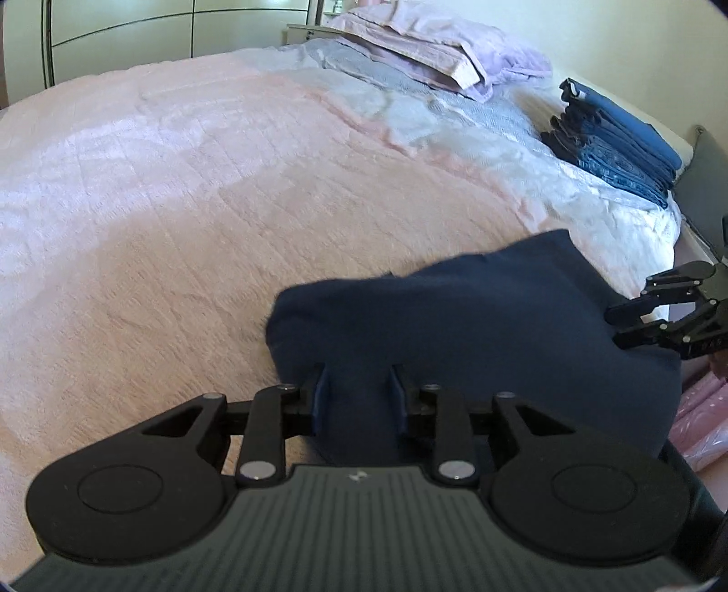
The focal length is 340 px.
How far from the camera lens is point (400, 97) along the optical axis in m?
0.696

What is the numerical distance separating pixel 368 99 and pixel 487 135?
26.6 cm

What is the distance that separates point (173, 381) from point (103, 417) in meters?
0.050

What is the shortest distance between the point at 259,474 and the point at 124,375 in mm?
155

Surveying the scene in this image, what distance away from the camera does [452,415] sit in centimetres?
8.3

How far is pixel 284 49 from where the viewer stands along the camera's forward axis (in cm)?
101.2

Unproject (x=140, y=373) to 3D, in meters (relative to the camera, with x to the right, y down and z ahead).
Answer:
(-0.126, 0.047, 0.164)

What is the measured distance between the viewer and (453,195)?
36.8cm

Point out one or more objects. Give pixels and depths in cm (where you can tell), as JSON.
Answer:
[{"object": "dark navy garment", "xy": [478, 328]}, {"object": "pink bedspread", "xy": [191, 218], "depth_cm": 28.4}]

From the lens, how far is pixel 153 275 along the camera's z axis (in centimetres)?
22.8

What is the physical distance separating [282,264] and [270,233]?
0.045 m

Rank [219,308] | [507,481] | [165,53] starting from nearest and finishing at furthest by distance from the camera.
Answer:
[507,481] < [219,308] < [165,53]

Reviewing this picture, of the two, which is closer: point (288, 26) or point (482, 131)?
point (482, 131)

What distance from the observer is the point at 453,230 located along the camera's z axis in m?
0.314

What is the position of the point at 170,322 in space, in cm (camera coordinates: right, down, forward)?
(-12.1, 1.9, 19.6)

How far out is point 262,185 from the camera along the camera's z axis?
0.342 m

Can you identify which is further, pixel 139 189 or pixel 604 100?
pixel 604 100

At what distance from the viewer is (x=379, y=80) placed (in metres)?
0.851
